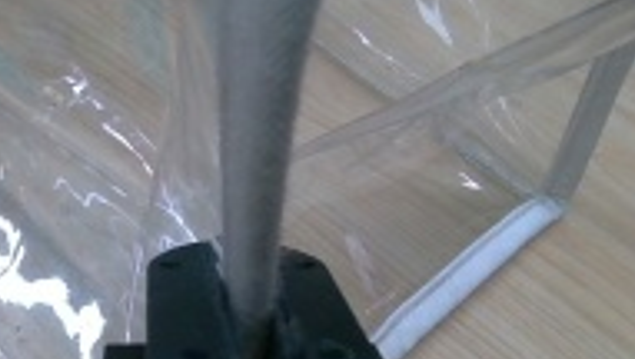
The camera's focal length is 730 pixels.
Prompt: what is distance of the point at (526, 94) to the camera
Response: 31.8 cm

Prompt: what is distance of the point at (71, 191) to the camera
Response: 20.9 cm

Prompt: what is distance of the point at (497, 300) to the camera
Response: 22.9 cm

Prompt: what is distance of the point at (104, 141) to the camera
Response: 22.8 cm

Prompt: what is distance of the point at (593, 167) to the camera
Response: 29.4 cm

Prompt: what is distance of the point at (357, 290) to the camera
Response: 21.3 cm

